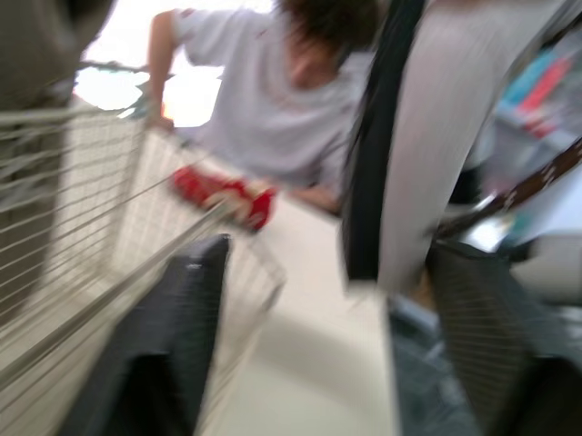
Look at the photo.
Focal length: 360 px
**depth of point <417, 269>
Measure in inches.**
3.4

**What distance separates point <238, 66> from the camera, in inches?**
35.2

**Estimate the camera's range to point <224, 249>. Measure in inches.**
3.8

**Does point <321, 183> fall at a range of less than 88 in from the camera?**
Yes.

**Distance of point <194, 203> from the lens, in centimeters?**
51.5

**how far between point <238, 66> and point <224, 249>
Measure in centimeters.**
89.0

